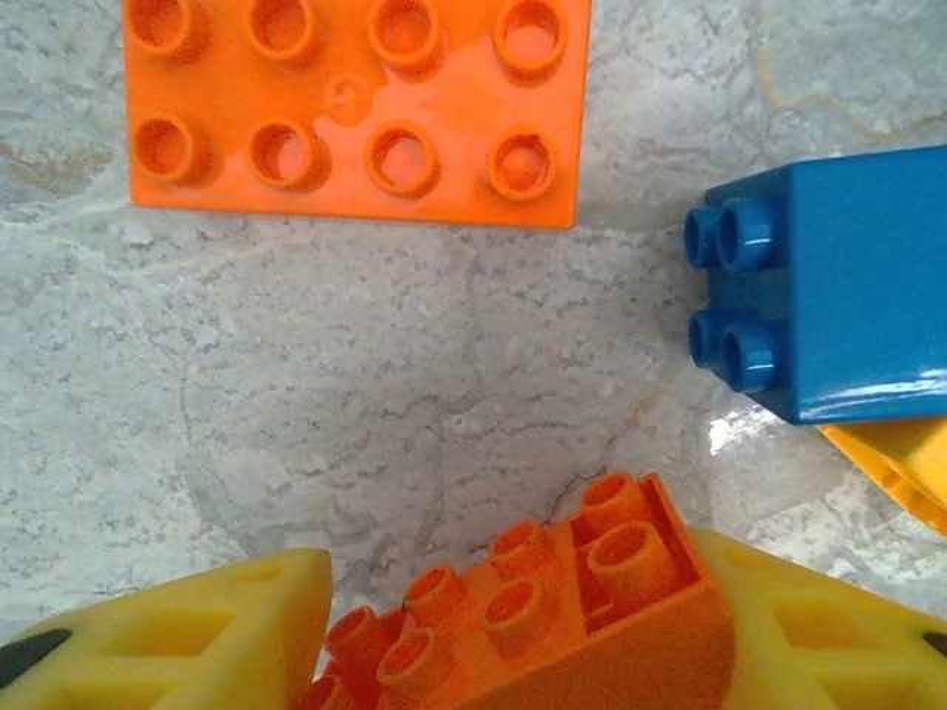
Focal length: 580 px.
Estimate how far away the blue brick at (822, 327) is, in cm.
6.9
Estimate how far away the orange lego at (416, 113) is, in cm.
7.9
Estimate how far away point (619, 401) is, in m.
0.103
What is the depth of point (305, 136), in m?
0.076
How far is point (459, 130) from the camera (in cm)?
7.8
